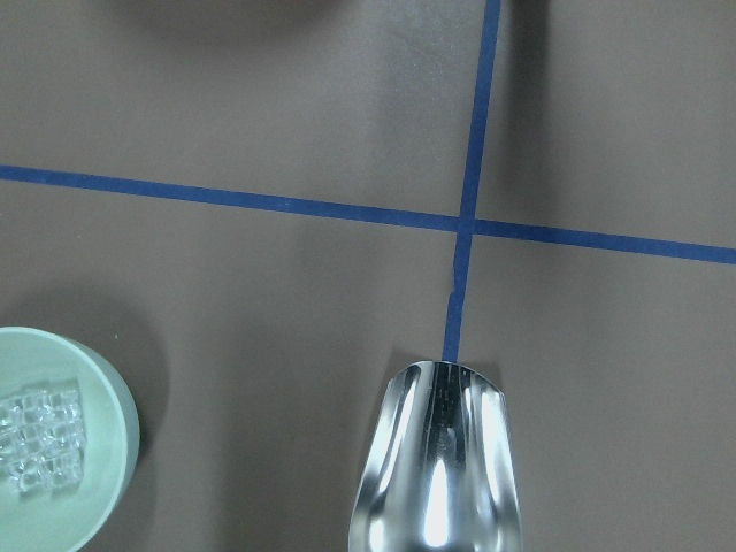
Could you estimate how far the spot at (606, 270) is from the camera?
Approximately 34.4 cm.
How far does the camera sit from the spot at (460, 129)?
Approximately 35.5 cm.
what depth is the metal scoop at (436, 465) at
Approximately 31.5 cm.
